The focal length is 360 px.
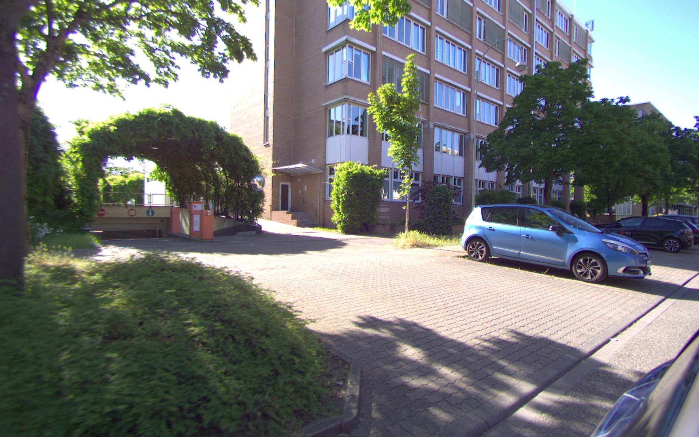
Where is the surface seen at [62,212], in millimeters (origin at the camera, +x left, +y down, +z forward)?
(11088, -88, 14177)

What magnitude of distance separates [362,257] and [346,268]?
1534 mm

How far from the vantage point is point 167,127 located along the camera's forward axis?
49.8ft

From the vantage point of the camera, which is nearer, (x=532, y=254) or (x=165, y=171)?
(x=532, y=254)

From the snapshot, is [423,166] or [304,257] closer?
[304,257]

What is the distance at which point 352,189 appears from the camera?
690 inches

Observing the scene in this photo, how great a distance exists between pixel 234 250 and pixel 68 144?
10676mm

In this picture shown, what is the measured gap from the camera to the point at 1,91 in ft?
8.84

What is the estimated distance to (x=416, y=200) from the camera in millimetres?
25902

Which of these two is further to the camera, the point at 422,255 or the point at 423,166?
the point at 423,166

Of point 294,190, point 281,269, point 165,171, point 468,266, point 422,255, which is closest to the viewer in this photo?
point 281,269

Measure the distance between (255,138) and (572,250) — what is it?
22.8 meters

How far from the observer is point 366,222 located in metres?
18.3

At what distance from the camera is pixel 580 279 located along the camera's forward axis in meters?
8.01

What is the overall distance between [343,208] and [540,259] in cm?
1021

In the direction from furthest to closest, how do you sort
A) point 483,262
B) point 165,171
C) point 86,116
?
point 165,171, point 86,116, point 483,262

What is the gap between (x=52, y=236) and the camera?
10.5 meters

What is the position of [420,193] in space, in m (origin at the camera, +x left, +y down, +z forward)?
(-4.77, -1.25, 22.76)

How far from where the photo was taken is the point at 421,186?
26398mm

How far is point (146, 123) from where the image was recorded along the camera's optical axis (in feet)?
47.4

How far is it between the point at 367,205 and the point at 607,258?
434 inches

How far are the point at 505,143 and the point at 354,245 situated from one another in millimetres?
12378

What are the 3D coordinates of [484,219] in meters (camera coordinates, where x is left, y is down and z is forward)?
(-3.86, 0.14, 10.00)
